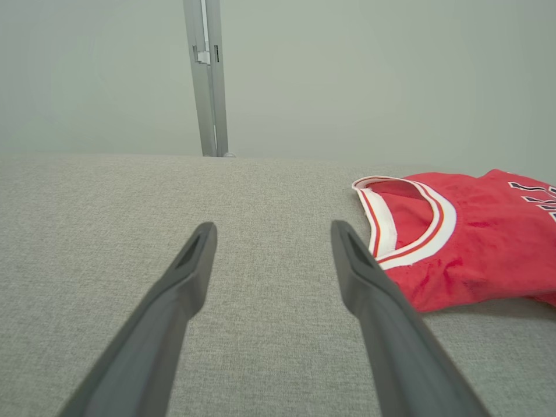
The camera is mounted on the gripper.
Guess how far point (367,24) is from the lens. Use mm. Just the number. 559
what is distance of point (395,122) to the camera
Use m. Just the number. 0.675
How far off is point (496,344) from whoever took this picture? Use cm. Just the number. 20.4
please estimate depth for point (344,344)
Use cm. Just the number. 19.6
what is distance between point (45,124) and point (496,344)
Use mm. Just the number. 886
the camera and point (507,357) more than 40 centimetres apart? No
